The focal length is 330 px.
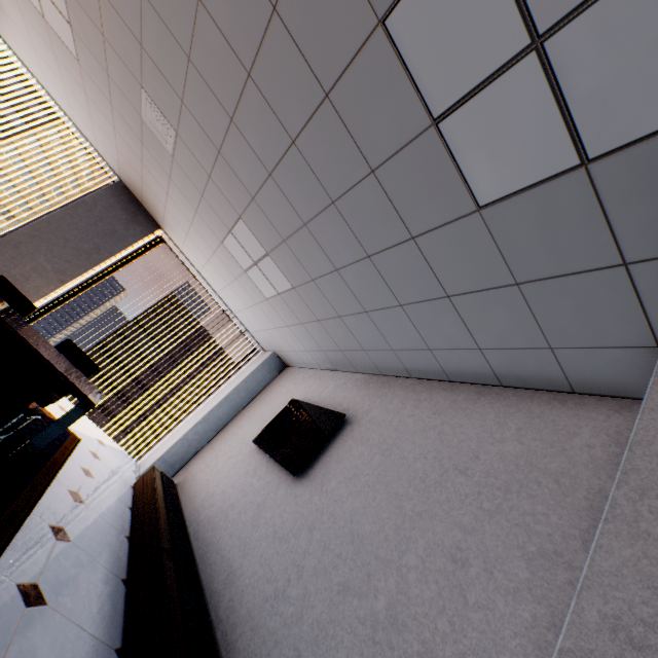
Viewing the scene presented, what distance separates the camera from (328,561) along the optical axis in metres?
2.29

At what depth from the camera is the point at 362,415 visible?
137 inches

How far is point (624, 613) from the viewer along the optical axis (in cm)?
101

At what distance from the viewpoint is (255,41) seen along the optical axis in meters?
2.04

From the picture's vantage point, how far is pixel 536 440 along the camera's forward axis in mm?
2078

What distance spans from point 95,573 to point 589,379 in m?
3.78

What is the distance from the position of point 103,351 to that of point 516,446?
62.6m

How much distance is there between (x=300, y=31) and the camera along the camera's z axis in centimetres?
181

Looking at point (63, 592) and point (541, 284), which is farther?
point (63, 592)

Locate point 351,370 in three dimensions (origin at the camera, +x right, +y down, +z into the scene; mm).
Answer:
(300, 565, 4461)

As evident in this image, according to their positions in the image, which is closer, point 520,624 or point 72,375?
point 520,624

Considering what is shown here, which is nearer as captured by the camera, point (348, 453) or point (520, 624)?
point (520, 624)

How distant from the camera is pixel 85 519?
9.94 feet

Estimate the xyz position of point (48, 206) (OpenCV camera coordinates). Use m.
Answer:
(-61.42, -26.93, 72.12)

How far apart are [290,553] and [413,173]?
284cm

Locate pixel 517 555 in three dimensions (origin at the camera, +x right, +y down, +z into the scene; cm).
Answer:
(94, 113, 164)

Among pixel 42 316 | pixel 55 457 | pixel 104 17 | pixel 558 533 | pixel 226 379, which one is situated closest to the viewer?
pixel 558 533

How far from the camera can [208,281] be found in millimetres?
6277

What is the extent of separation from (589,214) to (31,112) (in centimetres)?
7670

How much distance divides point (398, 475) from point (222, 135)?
10.6ft

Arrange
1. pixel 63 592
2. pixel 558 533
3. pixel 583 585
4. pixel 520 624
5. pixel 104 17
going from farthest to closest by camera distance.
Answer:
pixel 104 17 > pixel 63 592 > pixel 558 533 > pixel 520 624 > pixel 583 585

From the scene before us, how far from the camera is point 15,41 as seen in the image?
15.7ft

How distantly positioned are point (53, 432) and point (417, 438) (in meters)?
3.10
